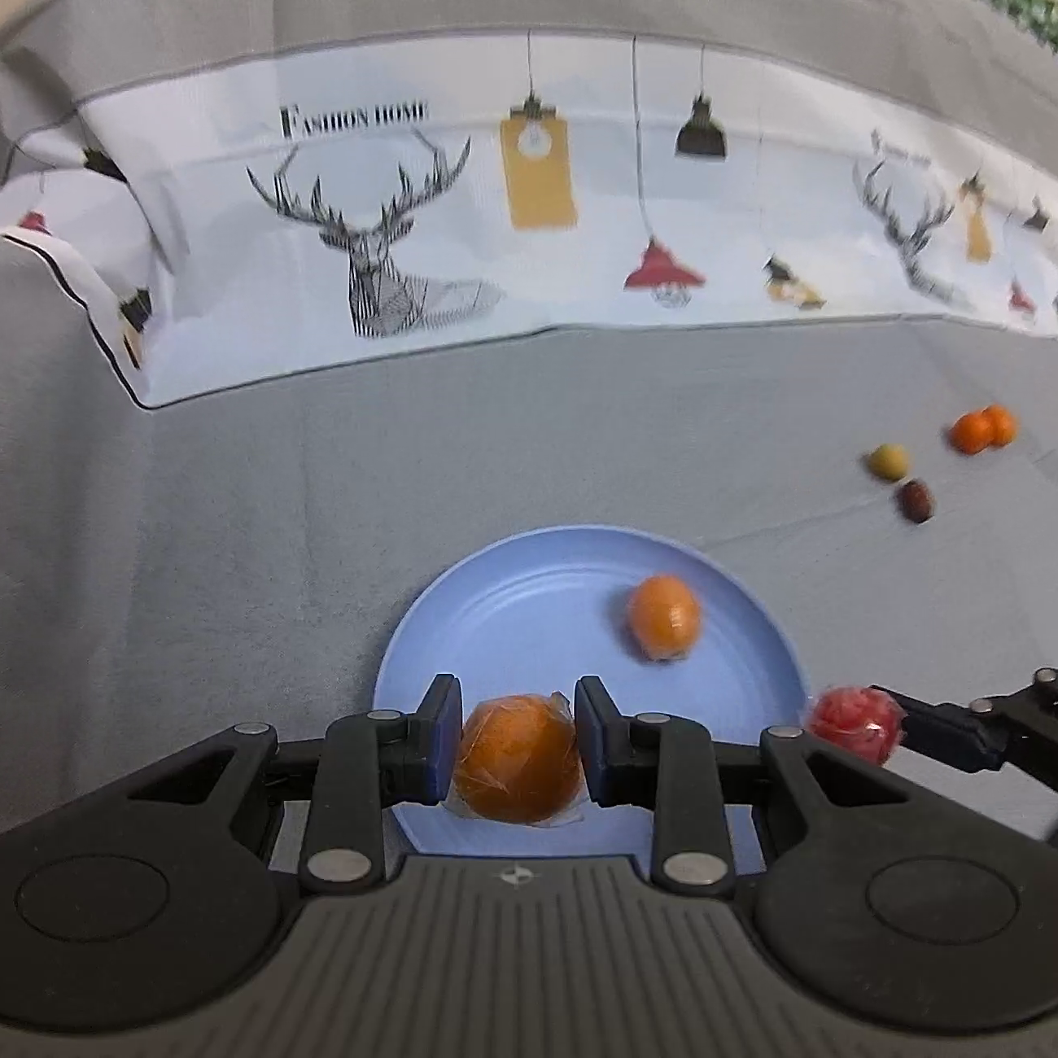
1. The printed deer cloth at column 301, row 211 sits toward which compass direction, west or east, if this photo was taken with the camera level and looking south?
East.
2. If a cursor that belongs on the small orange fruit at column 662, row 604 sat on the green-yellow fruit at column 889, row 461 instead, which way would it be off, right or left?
Right.
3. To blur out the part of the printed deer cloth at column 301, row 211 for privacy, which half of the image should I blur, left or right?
Left.
